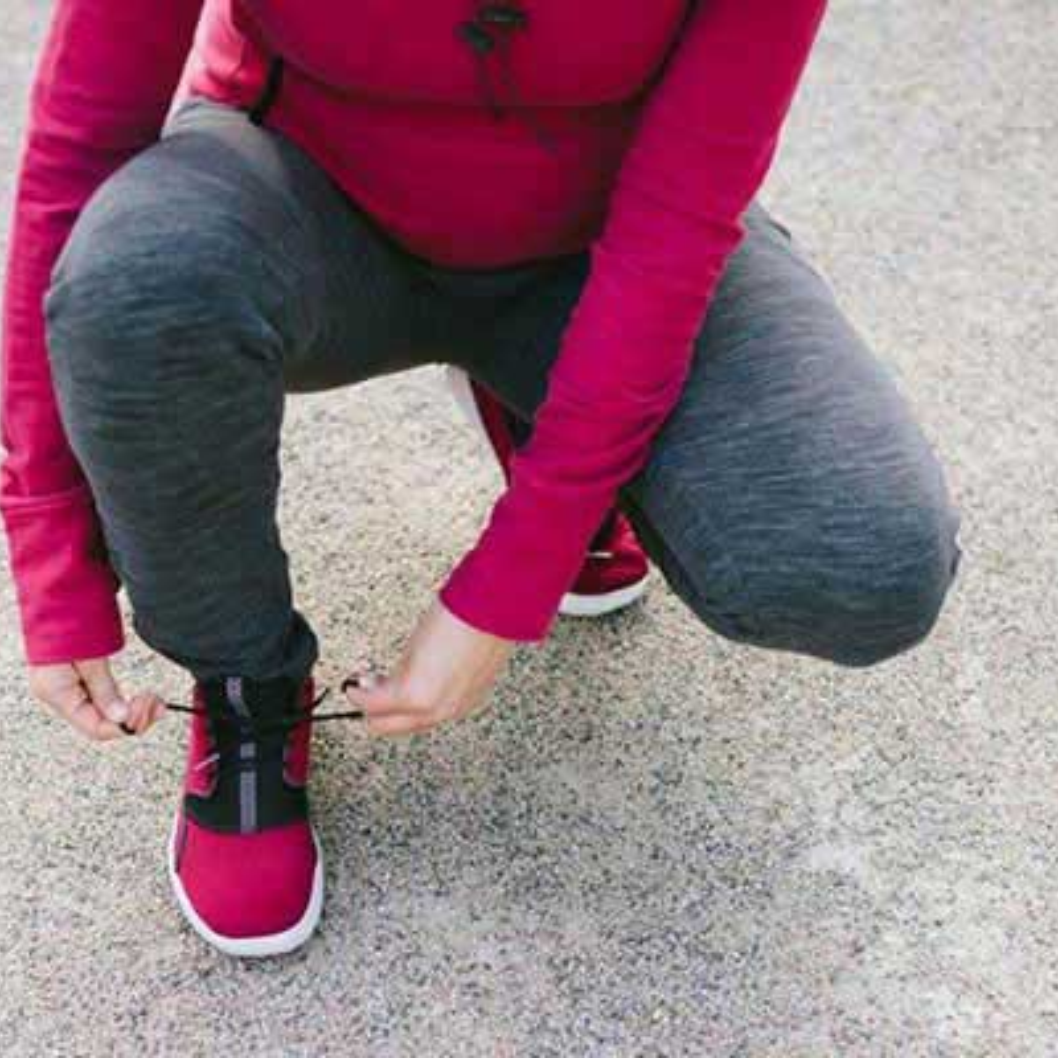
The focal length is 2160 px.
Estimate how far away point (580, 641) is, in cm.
158.6
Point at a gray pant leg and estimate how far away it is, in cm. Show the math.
Location: (215, 368)
Endpoints: (194, 670), (231, 109)
Span in pixels = √((231 - 194)² + (670 - 109)²) = 562 px
True span ≈ 31.9 cm
Depth = focal length × true span / span in pixels = 2160 × 31.9 / 562 = 122.6 cm
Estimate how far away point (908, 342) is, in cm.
178.3
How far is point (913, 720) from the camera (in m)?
1.531
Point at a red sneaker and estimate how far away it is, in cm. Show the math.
Location: (247, 818)
Endpoints: (247, 956), (249, 681)
Span in pixels = √((249 - 247)² + (956 - 681)²) = 275 px
True span ≈ 17.9 cm
Depth = focal length × true span / span in pixels = 2160 × 17.9 / 275 = 140.6 cm
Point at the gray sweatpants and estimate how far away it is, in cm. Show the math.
Location: (347, 308)
Endpoints: (54, 324), (950, 506)
Span in pixels = √((950 - 54)² + (506 - 324)²) = 914 px
True span ≈ 53.1 cm
Depth = focal length × true span / span in pixels = 2160 × 53.1 / 914 = 125.5 cm
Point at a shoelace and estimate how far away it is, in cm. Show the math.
Location: (263, 726)
Endpoints: (125, 733), (363, 712)
Span in pixels = √((363 - 125)² + (733 - 712)²) = 239 px
True span ≈ 15.6 cm
Depth = focal length × true span / span in pixels = 2160 × 15.6 / 239 = 141.0 cm
